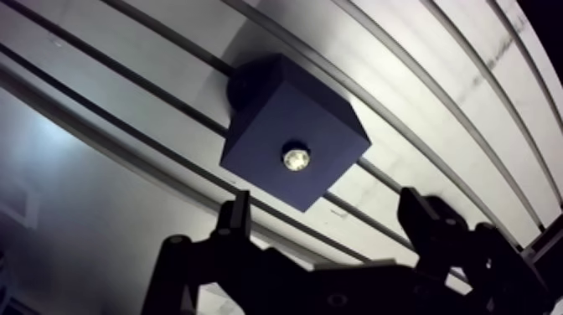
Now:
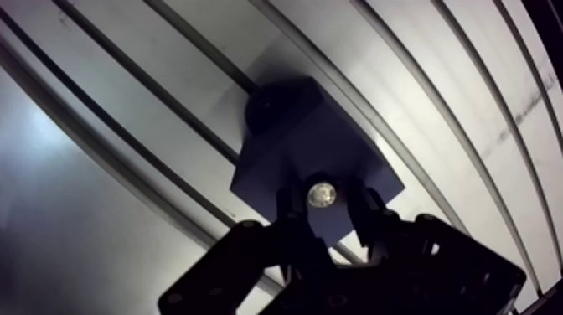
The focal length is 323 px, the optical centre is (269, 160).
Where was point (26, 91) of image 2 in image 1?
[33, 107]
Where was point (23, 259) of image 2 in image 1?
[57, 252]
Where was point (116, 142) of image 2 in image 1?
[120, 135]
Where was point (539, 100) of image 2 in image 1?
[511, 43]
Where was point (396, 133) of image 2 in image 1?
[368, 91]
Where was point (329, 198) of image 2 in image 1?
[303, 162]
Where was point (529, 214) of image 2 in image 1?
[516, 153]
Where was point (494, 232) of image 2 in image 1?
[484, 175]
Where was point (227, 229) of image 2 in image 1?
[229, 195]
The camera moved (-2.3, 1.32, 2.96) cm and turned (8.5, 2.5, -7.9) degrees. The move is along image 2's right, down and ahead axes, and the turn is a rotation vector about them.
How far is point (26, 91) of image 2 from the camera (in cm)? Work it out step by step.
Match in image 1: (33, 107)
Lens distortion: too large to triangulate
Depth ≈ 21.9 cm
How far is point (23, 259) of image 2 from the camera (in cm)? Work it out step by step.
Match in image 1: (57, 252)
Lens distortion: too large to triangulate
Depth ≈ 30.8 cm
